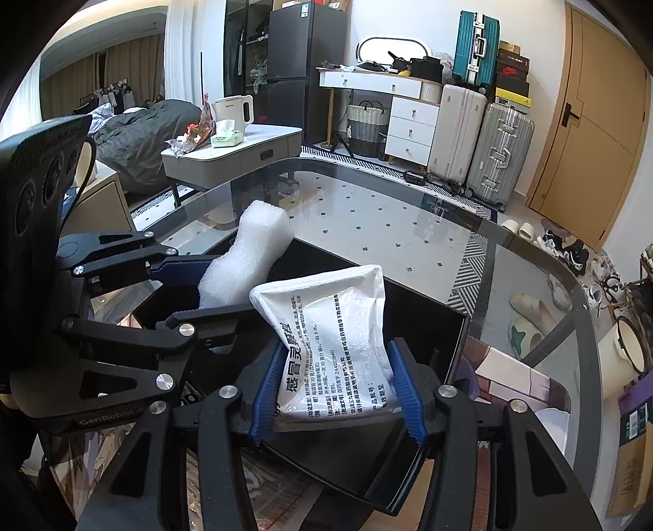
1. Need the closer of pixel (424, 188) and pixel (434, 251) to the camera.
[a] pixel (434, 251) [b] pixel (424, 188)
a
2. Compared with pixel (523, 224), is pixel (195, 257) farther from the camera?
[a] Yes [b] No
b
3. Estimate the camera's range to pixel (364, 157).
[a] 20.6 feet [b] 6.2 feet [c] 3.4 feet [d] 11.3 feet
b
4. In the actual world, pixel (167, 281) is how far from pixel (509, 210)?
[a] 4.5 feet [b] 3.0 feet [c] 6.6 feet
c
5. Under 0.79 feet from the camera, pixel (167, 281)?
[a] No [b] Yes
b
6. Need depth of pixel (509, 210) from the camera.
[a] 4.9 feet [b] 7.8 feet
a
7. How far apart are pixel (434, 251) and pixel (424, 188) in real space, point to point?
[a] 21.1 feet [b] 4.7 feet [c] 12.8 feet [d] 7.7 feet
b
